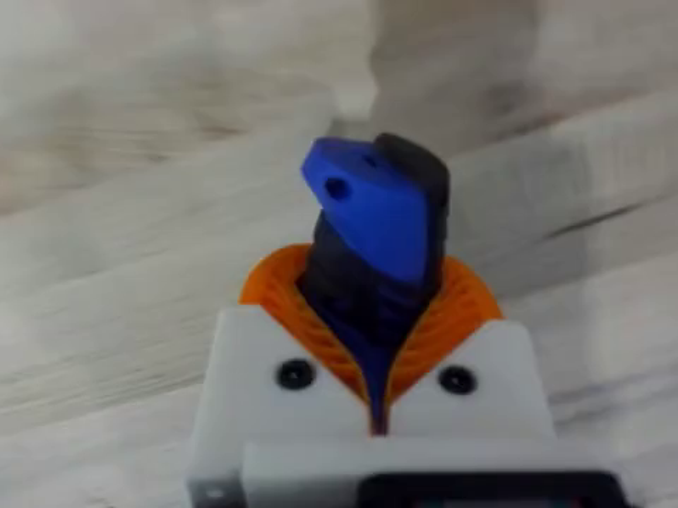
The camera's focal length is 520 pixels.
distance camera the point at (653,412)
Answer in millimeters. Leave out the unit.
329
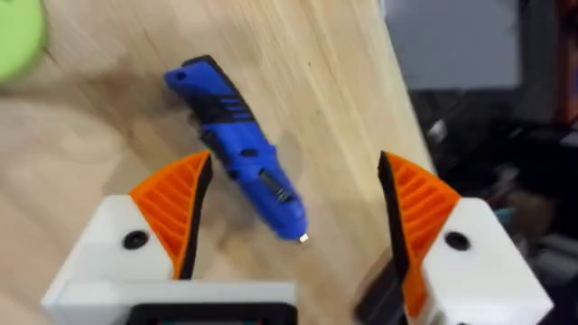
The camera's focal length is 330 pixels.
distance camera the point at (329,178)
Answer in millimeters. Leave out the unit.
398
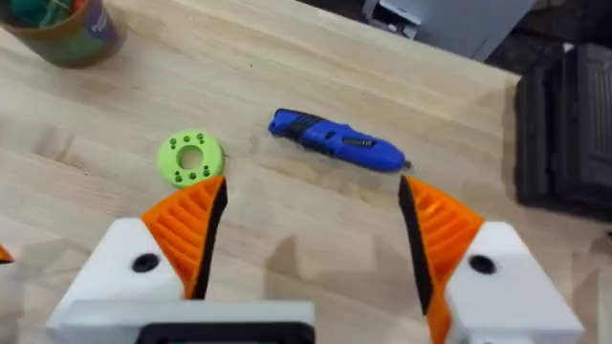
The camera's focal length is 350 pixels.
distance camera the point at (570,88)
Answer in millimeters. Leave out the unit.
490
